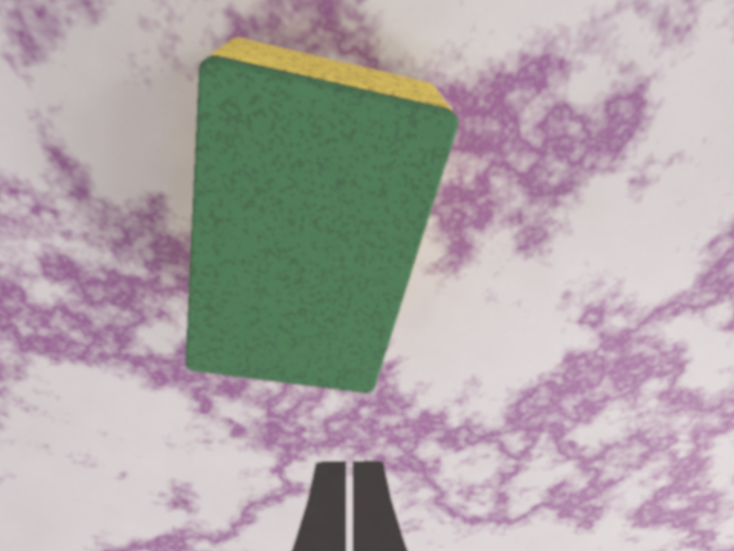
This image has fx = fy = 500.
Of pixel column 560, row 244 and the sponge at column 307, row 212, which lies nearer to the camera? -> The sponge at column 307, row 212.
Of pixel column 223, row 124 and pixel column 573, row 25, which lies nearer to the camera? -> Pixel column 223, row 124.
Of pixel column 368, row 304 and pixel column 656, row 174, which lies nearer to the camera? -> Pixel column 368, row 304.
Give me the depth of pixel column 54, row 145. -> ~0.166 m.
